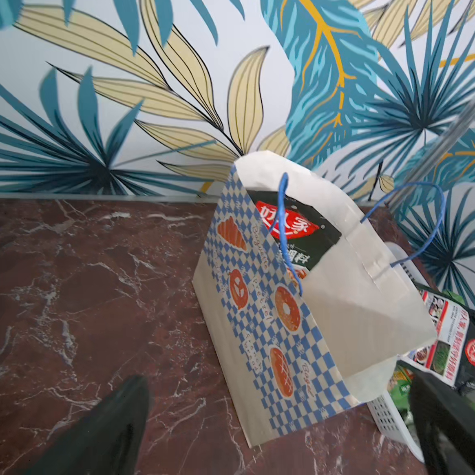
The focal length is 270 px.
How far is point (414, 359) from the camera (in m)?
0.547
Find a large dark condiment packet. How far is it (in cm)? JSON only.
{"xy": [313, 234], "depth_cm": 42.4}
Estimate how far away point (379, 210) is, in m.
0.939
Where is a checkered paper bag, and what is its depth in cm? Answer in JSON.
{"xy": [308, 351], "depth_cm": 26.9}
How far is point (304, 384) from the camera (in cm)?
28.0
